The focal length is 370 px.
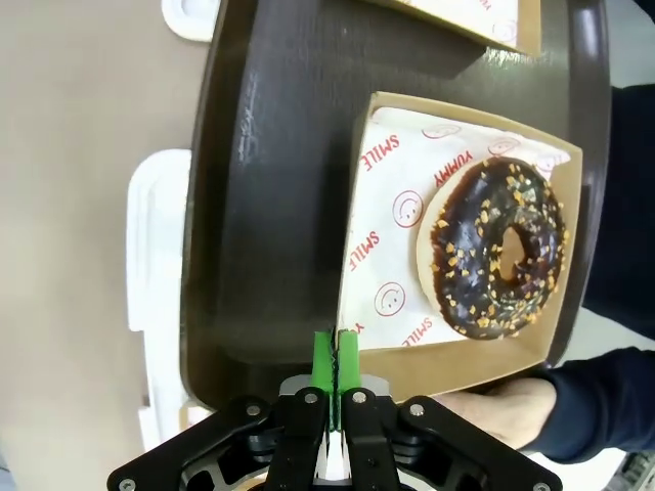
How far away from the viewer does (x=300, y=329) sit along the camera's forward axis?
0.643ft

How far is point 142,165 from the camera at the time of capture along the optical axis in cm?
30.4

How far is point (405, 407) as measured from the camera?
9.7 cm

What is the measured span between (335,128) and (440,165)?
0.183 feet

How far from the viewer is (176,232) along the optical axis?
0.34 m

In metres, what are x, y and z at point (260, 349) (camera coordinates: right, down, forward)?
(-0.036, 0.051, 0.191)

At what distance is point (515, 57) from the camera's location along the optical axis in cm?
20.1

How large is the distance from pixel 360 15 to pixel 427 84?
0.175 feet

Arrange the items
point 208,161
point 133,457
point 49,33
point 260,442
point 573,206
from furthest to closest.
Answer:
point 133,457 → point 49,33 → point 573,206 → point 208,161 → point 260,442

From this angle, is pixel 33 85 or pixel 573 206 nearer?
pixel 573 206

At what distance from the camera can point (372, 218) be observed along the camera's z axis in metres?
0.16

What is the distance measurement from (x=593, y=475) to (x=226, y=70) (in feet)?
5.05

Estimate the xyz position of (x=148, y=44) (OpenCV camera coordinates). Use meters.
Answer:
(-0.180, -0.211, 0.299)

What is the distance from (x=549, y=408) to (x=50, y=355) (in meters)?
0.49

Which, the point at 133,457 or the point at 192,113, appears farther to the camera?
the point at 133,457

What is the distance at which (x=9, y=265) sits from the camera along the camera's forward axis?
30.0cm

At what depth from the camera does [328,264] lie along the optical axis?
0.19 meters

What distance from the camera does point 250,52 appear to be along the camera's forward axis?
0.514 feet

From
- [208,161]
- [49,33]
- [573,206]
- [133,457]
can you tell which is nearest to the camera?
[208,161]

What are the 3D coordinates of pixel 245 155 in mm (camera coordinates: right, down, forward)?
(-39, -46, 168)

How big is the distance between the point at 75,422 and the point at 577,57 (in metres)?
0.66

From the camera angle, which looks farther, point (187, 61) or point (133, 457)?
point (133, 457)

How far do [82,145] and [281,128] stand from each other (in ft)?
0.87
